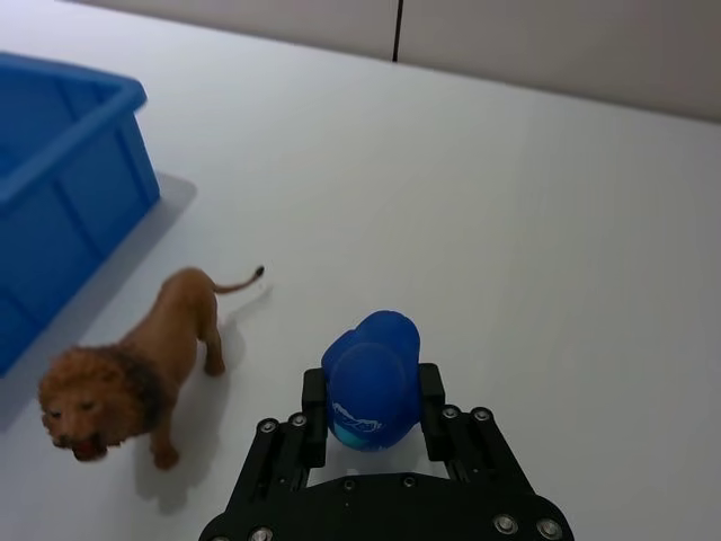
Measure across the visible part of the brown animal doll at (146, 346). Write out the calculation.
Physical span ≈ 7.8 cm
Opposite edges: (88, 460), (187, 269)
Span in the image = √((187 − 88)² + (460 − 269)²) = 215 px
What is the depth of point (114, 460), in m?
0.177
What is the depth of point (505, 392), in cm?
20.5
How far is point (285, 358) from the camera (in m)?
0.211
